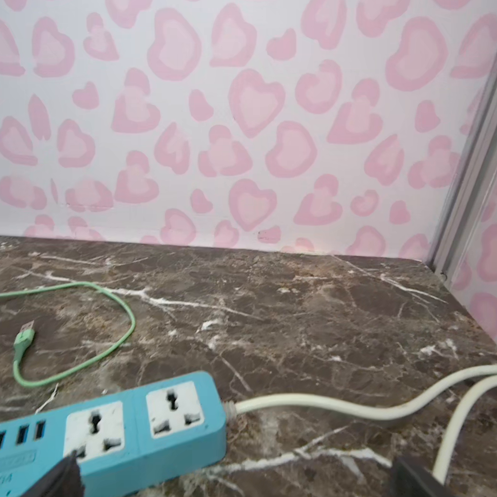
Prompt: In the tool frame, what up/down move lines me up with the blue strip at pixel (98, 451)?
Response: Down 8.9 cm

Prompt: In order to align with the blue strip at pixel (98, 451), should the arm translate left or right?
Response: Left

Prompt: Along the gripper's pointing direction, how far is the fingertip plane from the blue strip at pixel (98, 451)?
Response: 6.0 cm

